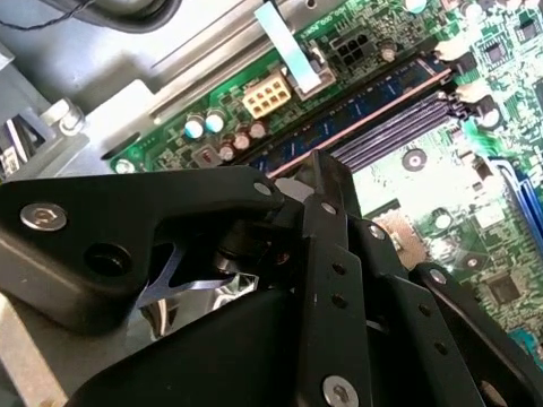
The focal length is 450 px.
What depth would a depth sensor at the camera report for the spot at pixel [43, 393]? Report lengths in meters. No need to be exact.
Answer: 0.06 metres
Give me the direct distance from the spot at pixel [43, 393] to the spot at pixel [347, 190]. Report lengths in meters. No need to be exact.
Answer: 0.10 metres
Need depth of the spot at pixel [7, 273] from the camera. Report lengths in meters. No need to be exact.
Answer: 0.07 metres
How far back from the lens is the spot at pixel [115, 328]? Report lengths in meters. No need to be exact.
Answer: 0.07 metres
Along the viewing direction, how far away is the spot at pixel [175, 265]? Report lengths in meters. No need to be exact.
Answer: 0.10 metres
How far into the scene is the spot at pixel [101, 251], counting from the camera? Report lengths in meters. No need to be exact.
Answer: 0.07 metres
Depth-wise, which is further back, the spot at pixel [115, 11] or the spot at pixel [347, 190]?
Answer: the spot at pixel [115, 11]
